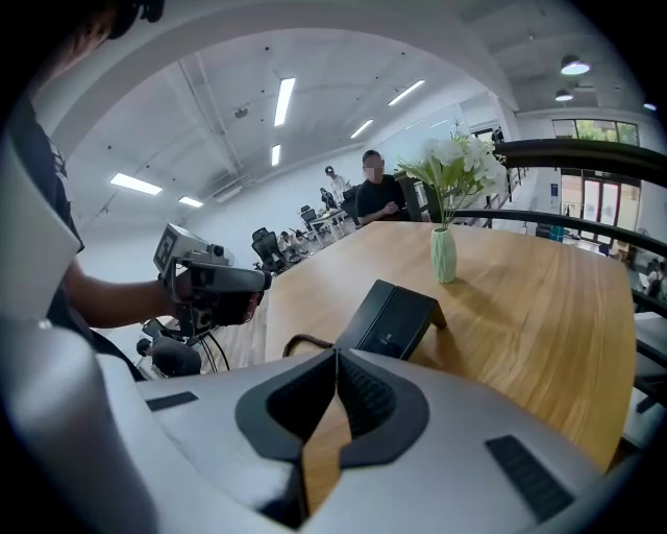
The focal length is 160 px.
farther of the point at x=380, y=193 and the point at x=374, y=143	The point at x=374, y=143.
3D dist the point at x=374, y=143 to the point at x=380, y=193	500.1 cm.
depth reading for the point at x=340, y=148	469.4 cm.
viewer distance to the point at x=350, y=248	79.3 cm.
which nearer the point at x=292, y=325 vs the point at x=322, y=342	The point at x=322, y=342.
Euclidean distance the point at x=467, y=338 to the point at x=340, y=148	623.0 cm.
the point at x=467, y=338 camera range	20.1 cm.
